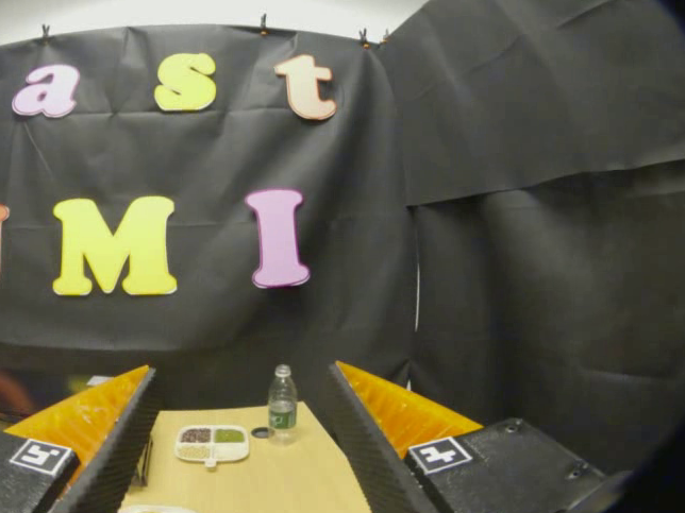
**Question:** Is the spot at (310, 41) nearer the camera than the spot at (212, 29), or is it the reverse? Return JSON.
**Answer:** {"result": "spot at (212, 29)"}

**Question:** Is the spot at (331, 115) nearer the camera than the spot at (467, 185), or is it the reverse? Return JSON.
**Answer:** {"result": "spot at (467, 185)"}

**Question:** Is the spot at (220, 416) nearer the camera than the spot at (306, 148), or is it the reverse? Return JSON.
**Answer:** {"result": "spot at (220, 416)"}

